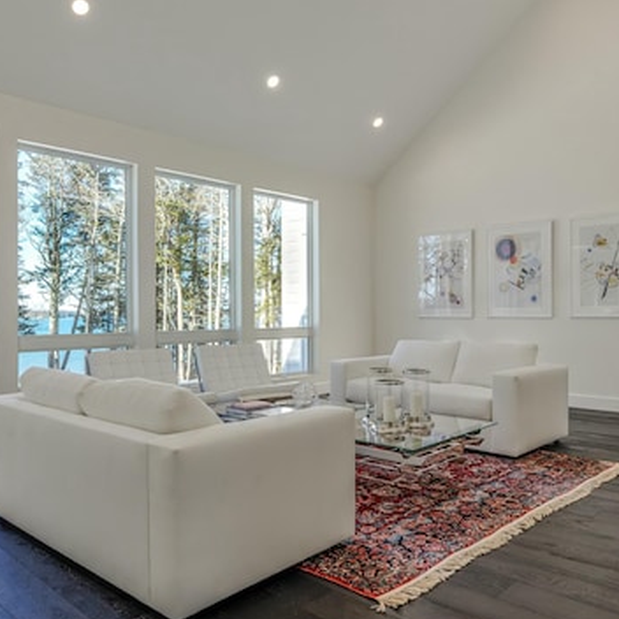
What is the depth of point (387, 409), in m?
3.52
